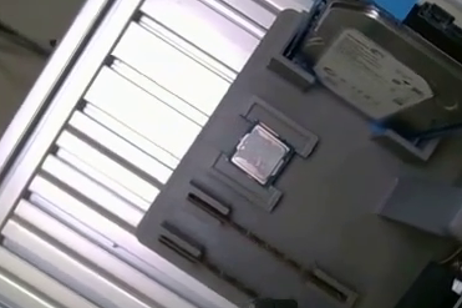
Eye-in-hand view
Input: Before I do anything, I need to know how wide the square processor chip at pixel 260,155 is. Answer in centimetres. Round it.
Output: 3 centimetres or so.
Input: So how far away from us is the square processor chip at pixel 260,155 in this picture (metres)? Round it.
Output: Its depth is about 0.35 metres.
